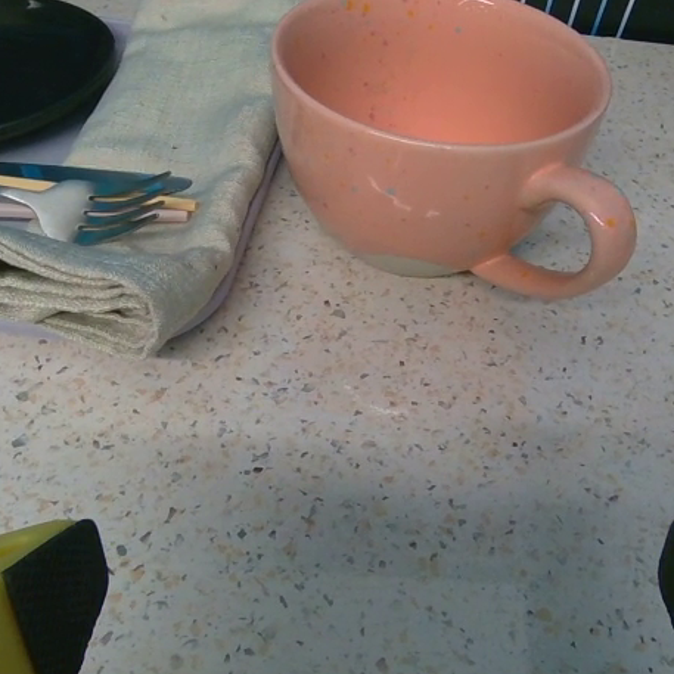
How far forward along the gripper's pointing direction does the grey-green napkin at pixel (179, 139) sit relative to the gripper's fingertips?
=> 195 mm
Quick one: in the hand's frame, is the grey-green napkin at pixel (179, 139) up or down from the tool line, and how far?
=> 38 mm up
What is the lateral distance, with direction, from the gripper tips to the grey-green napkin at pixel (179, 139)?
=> 87 mm left
